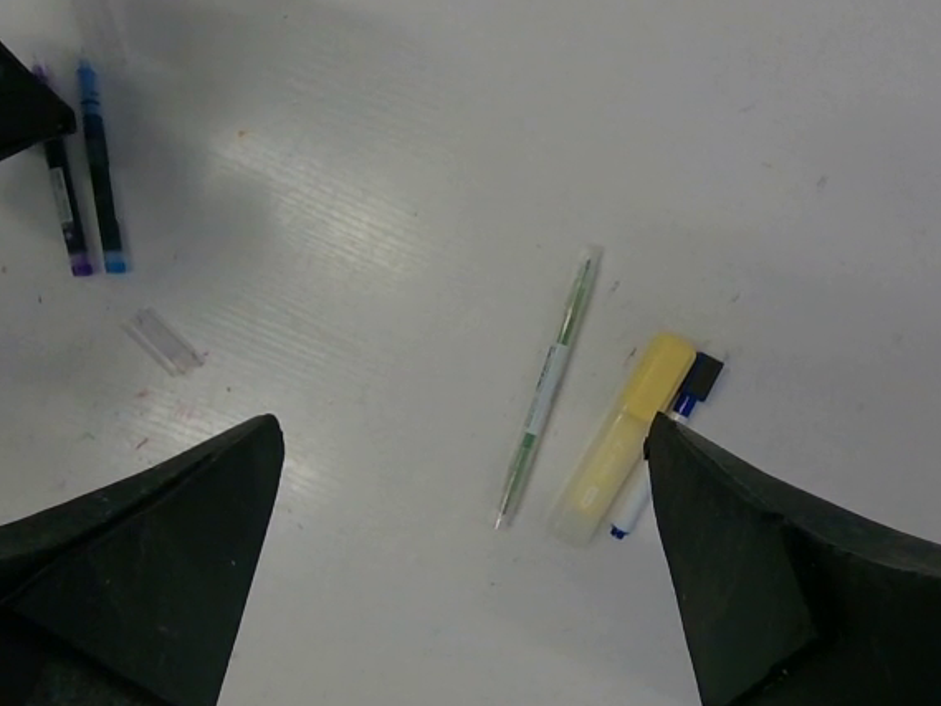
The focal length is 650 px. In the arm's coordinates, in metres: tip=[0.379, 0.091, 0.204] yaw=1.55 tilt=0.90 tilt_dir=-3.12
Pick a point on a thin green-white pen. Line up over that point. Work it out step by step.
Thin green-white pen: pixel (579, 296)
Going straight down, the gripper lands at: (498, 395)
Gap right in the image ≈ 0.042 m
Gap up in the image ≈ 0.052 m
Image right, in the arm's axes = (cos(yaw), sin(yaw)) = (cos(1.55), sin(1.55)) = (0.021, 1.000)
Image up, in the arm's axes = (-sin(yaw), cos(yaw)) = (-1.000, 0.021)
Move = gap right × image right + gap up × image up = 0.042 × (0.021, 1.000) + 0.052 × (-1.000, 0.021) = (-0.051, 0.043) m
Goal = tip + move = (0.379, 0.091) + (-0.051, 0.043) = (0.328, 0.134) m
Distance to move = √((-0.051)² + 0.043²) = 0.067 m
Lined up before moving (within 0.02 m)? 0.067 ≥ 0.02, so no
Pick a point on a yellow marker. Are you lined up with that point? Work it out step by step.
Yellow marker: pixel (649, 392)
Going straight down, the gripper lands at: (498, 395)
Gap right in the image ≈ 0.075 m
Gap up in the image ≈ 0.003 m
Image right, in the arm's axes = (cos(yaw), sin(yaw)) = (cos(1.55), sin(1.55)) = (0.021, 1.000)
Image up, in the arm's axes = (-sin(yaw), cos(yaw)) = (-1.000, 0.021)
Move = gap right × image right + gap up × image up = 0.075 × (0.021, 1.000) + 0.003 × (-1.000, 0.021) = (-0.001, 0.075) m
Goal = tip + move = (0.379, 0.091) + (-0.001, 0.075) = (0.378, 0.166) m
Distance to move = √((-0.001)² + 0.075²) = 0.075 m
Lined up (within 0.02 m)? 0.075 ≥ 0.02, so no
